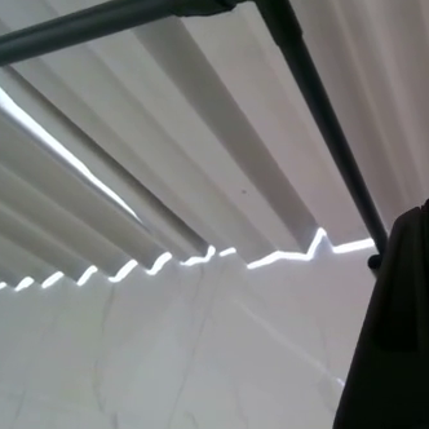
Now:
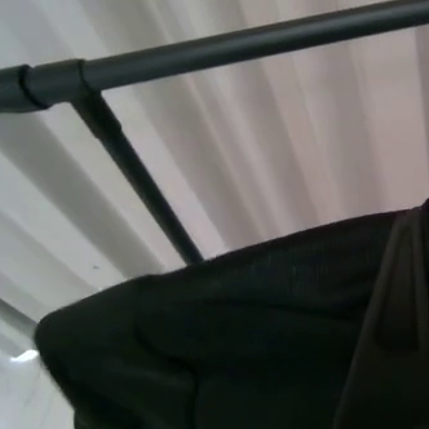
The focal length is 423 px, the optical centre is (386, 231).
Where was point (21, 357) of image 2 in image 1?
[188, 262]
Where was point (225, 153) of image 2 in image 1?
[369, 76]
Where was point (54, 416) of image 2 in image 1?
[214, 314]
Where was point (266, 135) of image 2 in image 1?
[414, 56]
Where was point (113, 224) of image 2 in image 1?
[261, 148]
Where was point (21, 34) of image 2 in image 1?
out of view
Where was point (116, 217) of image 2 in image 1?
[264, 142]
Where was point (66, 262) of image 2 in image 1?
[221, 183]
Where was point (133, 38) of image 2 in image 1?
out of view
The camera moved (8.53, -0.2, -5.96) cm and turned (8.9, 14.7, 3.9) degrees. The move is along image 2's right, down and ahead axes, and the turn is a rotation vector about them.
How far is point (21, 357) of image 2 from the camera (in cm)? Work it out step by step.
Same point in image 1: (188, 262)
Lens distortion: small
With the camera's turn undone = (188, 262) rotated by (-8.9, -14.7, -3.9) degrees = (30, 362)
Shift in x = 30 - 21 = 9 px, too small to triangulate
Depth: about 146.6 cm
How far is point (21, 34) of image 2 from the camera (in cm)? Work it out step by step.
Same point in image 1: out of view, so can't triangulate
Depth: about 75.0 cm
